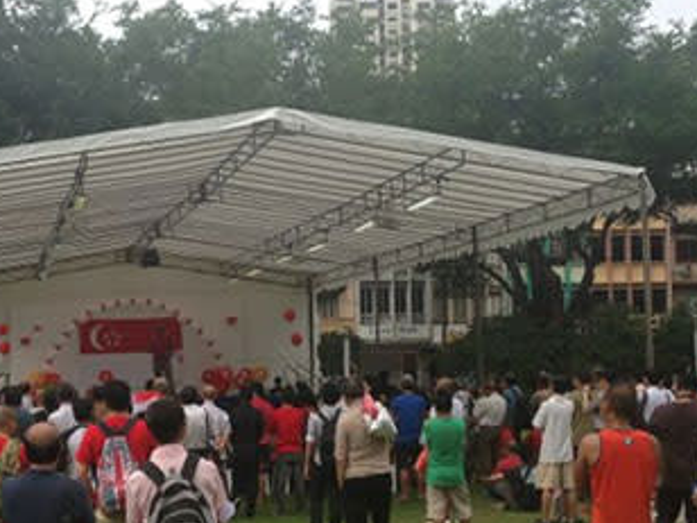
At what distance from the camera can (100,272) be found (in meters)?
20.5

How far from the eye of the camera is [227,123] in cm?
1221

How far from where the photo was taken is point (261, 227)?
18562 millimetres

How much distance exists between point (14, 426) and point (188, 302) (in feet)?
42.7

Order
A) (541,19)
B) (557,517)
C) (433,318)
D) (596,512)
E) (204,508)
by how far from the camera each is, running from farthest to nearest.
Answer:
1. (433,318)
2. (541,19)
3. (557,517)
4. (596,512)
5. (204,508)

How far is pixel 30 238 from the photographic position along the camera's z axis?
1748 cm

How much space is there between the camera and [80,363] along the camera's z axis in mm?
20182

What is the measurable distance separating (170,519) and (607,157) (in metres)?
23.1

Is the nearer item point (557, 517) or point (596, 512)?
point (596, 512)

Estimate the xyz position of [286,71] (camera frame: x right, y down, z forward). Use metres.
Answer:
(-1.55, -4.65, 31.16)

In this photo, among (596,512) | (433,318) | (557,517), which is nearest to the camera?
(596,512)

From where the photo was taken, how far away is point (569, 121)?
26938 mm

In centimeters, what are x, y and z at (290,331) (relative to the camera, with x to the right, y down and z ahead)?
(-97, 118, 2116)

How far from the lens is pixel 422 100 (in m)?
27.9

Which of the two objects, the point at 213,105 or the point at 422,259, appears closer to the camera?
the point at 422,259

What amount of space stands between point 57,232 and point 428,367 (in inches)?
525

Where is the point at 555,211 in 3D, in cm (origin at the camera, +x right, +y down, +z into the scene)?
(255, -60, 1604)

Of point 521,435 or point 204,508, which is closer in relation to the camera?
point 204,508

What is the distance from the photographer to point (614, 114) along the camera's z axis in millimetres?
26970

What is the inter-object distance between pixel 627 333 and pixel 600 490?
2630 cm

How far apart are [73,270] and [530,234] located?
7.76 m

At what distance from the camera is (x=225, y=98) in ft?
95.0

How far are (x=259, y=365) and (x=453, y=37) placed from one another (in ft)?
34.6
